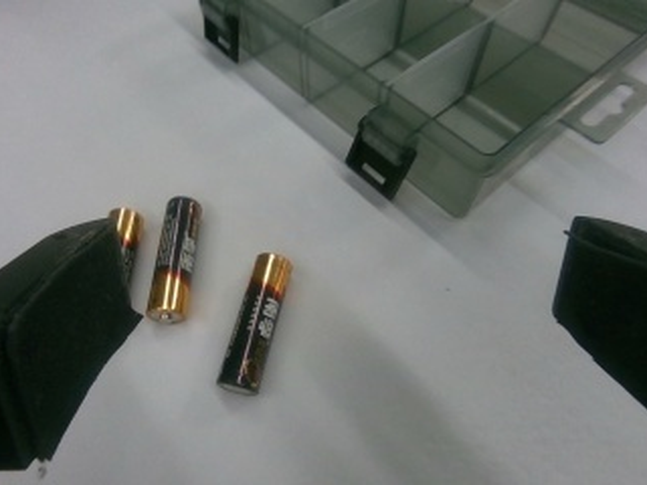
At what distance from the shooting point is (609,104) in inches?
6.89

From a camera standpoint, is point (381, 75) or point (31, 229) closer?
point (31, 229)

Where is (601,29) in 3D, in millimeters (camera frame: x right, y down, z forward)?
(126, -97, 202)

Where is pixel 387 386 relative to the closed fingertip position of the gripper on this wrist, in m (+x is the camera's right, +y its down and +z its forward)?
(0.017, 0.043, 0.038)

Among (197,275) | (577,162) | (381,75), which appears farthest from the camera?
(381,75)

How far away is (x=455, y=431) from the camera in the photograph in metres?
0.144

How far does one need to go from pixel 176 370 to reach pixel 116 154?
0.362 ft

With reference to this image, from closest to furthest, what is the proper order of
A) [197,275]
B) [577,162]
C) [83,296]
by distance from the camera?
[83,296] < [197,275] < [577,162]

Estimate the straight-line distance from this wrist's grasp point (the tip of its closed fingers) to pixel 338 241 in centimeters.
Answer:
6.8

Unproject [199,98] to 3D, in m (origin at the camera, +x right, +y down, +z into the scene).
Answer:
(-0.064, -0.074, 0.222)

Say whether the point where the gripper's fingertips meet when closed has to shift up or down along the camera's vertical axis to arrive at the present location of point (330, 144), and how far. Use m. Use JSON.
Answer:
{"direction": "up", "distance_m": 0.052}

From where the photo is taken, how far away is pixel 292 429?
14.4 centimetres

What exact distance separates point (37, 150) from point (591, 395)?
0.253 meters

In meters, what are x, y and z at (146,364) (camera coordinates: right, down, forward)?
(-0.063, 0.044, 0.154)

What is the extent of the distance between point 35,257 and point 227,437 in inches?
3.86

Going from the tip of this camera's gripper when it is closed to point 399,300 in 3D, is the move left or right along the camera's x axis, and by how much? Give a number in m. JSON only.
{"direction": "right", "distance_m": 0.024}

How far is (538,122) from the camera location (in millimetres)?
156

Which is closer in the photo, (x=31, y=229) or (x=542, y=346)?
(x=542, y=346)

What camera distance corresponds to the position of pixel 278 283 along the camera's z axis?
160 mm

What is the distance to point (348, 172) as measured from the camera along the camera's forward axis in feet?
0.650

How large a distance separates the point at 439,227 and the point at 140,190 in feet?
0.429

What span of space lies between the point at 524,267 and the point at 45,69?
0.262 meters

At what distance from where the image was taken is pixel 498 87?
210 millimetres

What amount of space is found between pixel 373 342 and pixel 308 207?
6.4 cm

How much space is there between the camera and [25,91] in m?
0.226

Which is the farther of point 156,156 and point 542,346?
point 156,156

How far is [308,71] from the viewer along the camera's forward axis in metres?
0.198
